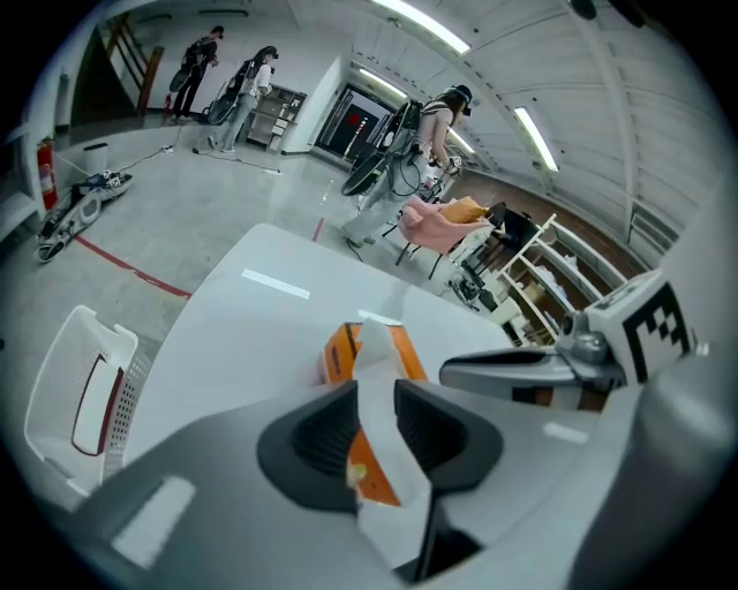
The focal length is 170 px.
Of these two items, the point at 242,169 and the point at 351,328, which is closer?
the point at 351,328

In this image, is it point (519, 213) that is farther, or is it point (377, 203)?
point (519, 213)

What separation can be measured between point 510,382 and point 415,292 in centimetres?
37.2

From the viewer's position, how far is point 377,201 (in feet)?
4.189

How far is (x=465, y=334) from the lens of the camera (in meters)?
0.453

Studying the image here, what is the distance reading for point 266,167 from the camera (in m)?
1.770

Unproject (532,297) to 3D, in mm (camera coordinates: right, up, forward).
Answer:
(2429, -51, 2150)

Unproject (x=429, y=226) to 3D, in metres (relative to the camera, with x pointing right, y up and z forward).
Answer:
(0.485, 0.602, 1.442)

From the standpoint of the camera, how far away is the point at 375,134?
467.2 centimetres

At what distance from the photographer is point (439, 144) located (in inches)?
40.61

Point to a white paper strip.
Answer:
(377, 340)

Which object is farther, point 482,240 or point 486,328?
point 482,240

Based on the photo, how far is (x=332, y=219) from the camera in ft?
5.252

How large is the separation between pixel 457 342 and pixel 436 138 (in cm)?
144.6

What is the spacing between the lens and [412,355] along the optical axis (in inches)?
6.82

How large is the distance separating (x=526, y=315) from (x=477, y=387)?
3.431 meters

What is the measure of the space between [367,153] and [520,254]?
10.716ft

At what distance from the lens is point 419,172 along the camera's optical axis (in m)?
1.137
